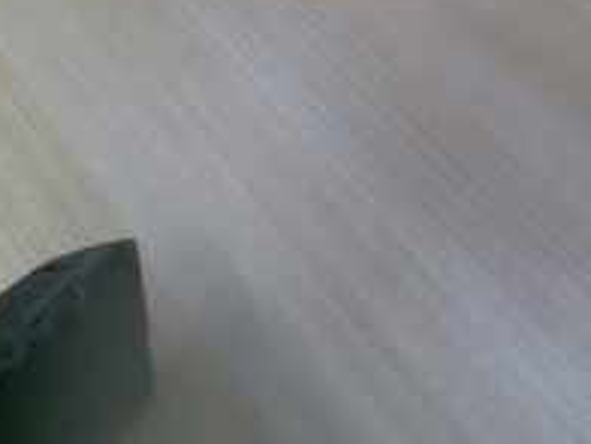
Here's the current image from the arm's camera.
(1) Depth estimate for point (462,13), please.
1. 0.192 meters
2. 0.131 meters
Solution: 2.
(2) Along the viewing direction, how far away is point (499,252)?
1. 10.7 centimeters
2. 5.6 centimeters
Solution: 1.
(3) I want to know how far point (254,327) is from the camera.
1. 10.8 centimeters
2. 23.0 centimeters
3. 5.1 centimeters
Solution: 1.
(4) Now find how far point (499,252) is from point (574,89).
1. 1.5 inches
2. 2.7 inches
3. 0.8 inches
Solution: 1.
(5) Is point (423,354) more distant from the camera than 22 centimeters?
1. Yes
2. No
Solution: 2.
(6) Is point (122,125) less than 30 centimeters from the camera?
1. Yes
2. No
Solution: 1.
